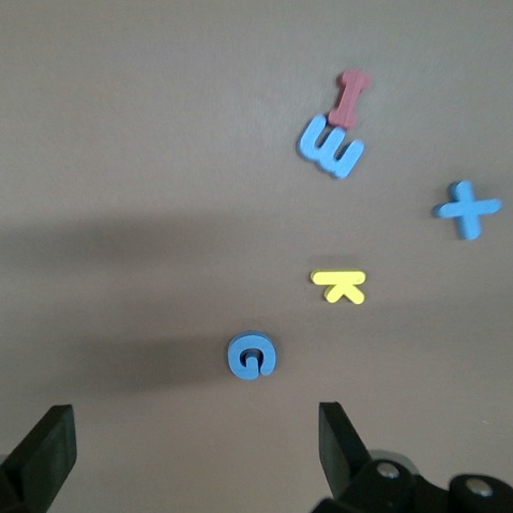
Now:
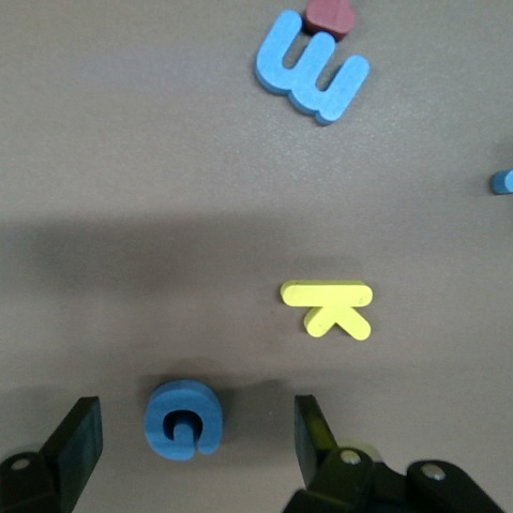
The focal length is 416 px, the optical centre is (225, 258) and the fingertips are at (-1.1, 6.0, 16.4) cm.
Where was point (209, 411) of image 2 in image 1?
[267, 348]
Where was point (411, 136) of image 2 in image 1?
[387, 185]
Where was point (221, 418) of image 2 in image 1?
[274, 352]
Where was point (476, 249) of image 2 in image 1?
[424, 249]
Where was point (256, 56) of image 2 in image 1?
[299, 140]
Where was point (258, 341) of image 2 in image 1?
[296, 305]
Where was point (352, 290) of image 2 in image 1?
[353, 274]
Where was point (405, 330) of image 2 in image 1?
[384, 298]
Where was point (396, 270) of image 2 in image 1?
[379, 262]
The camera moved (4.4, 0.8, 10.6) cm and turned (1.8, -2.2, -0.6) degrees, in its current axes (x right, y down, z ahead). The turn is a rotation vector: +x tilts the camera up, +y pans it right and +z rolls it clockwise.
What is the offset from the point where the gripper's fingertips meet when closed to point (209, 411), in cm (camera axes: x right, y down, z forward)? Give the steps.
In image 1: (267, 348)
Lens distortion: small
Corrected for the turn = (267, 348) rotated by (-1.8, 2.2, 0.6) degrees = (283, 363)
Shift in x = 283 - 209 = 74 px
Pixels from centre = 283 - 225 = 58 px
Depth = (focal length × move right - pixels from centre × move ahead) / shift = (416 × 4.4 - 58 × 10.6) / 74 = (1830.4 - 614.8) / 74 = 1215.6 / 74 = 16.4 cm
Right of the camera = (x - centre x) × depth / focal length = (209 - 225) × 16.4 / 416 = -0.6 cm
Down from the camera = (y - centre y) × depth / focal length = (411 - 258) × 16.4 / 416 = 6.0 cm
From the fingertips = (right, down, depth) - fingertips = (-0.6, 6.0, 16.4) - (-1.1, 6.0, 16.4) = (0.5, 0.0, 0.0) cm
Between the fingers? yes
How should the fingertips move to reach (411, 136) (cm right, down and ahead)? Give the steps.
In image 1: (387, 185)
Lens distortion: small
Corrected for the turn = (387, 185) rotated by (-1.8, 2.2, 0.6) degrees = (406, 199)
Shift in y = 199 - 136 = 63 px
Pixels from centre = 199 - 258 = -59 px
Depth = (focal length × move down - pixels from centre × move ahead) / shift = (416 × 0.8 - (-59) × 10.6) / 63 = (332.8 - (-625.4)) / 63 = 958.2 / 63 = 15.2 cm
Right of the camera = (x - centre x) × depth / focal length = (411 - 225) × 15.2 / 416 = 6.8 cm
Down from the camera = (y - centre y) × depth / focal length = (136 - 258) × 15.2 / 416 = -4.5 cm
From the fingertips = (right, down, depth) - fingertips = (6.8, -4.5, 15.2) - (-1.1, 6.0, 16.4) = (7.9, -10.5, -1.2) cm
Between the fingers? no
